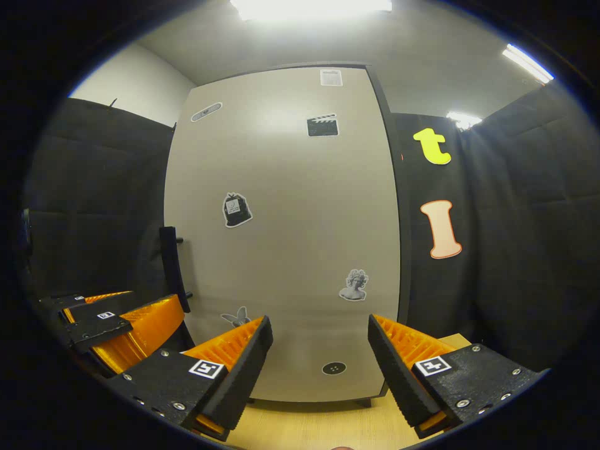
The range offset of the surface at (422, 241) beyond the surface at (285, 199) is 49 cm.
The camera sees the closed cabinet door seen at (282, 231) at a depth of 24 cm.
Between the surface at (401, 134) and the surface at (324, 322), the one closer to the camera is the surface at (324, 322).
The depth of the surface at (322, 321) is 24 cm.
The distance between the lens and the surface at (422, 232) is 74 cm.
